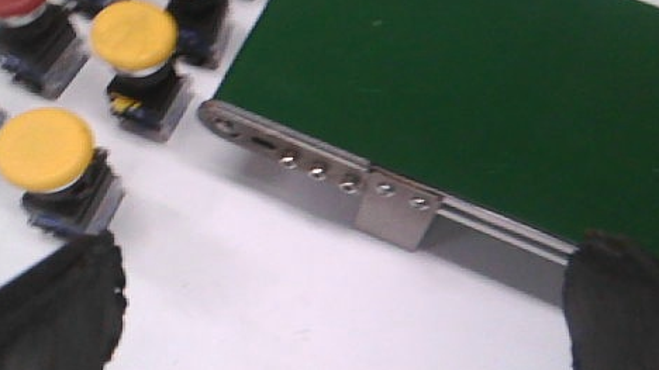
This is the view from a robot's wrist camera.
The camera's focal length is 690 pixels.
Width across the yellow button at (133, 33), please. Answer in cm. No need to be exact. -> 4 cm
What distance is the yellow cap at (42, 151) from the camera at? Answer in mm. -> 278 mm
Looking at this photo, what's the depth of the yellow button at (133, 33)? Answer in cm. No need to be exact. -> 31 cm
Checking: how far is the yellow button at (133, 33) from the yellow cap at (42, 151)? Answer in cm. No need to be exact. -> 7 cm
